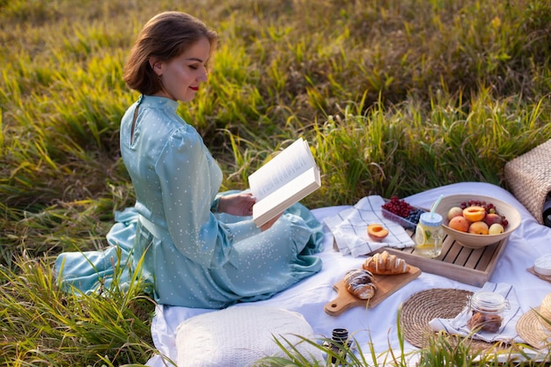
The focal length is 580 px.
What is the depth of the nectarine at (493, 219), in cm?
308.0
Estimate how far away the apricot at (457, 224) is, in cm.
307.2
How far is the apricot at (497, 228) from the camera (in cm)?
301.0
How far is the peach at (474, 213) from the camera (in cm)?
310.0
